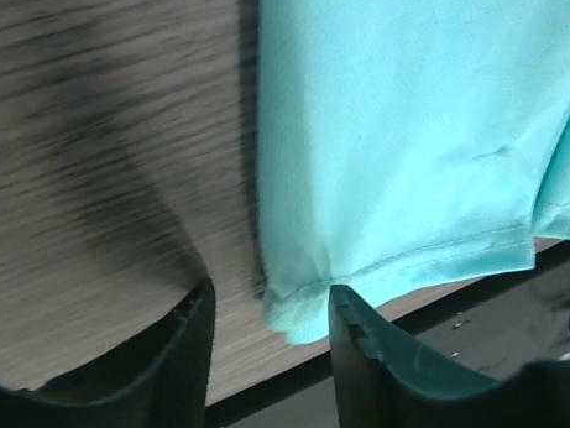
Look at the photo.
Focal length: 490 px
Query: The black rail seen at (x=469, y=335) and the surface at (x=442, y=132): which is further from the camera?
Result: black rail seen at (x=469, y=335)
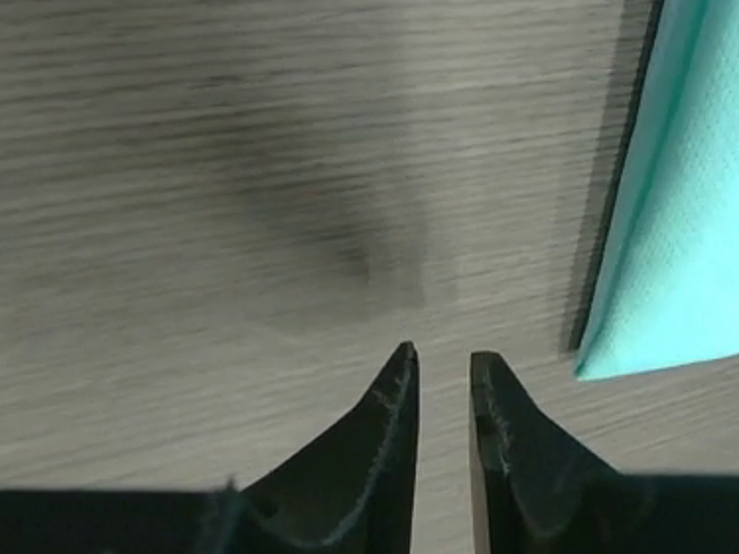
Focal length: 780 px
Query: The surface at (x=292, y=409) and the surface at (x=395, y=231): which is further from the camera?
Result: surface at (x=292, y=409)
